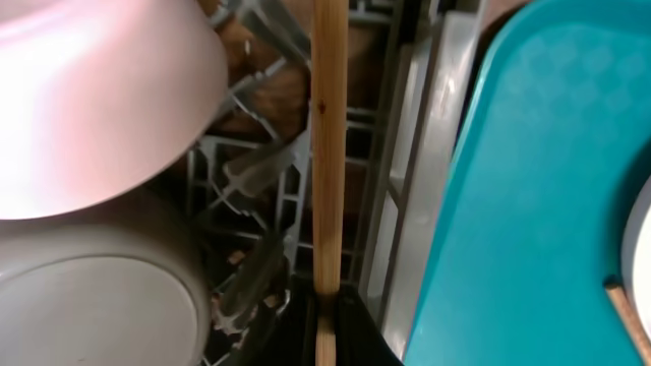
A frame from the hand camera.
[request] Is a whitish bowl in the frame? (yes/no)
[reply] yes
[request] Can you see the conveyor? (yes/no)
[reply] no
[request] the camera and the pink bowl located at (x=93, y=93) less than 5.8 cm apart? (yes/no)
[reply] no
